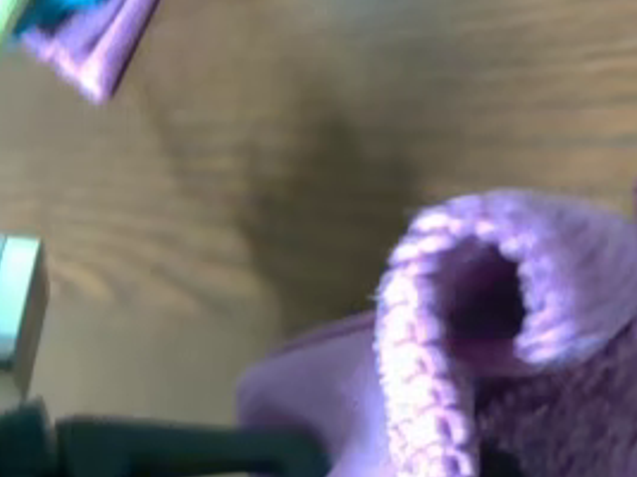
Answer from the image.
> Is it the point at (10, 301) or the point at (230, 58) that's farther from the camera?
the point at (230, 58)
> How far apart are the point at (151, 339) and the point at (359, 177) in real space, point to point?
5.6 inches
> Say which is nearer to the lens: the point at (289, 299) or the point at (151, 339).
the point at (289, 299)
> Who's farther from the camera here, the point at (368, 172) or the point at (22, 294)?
the point at (368, 172)
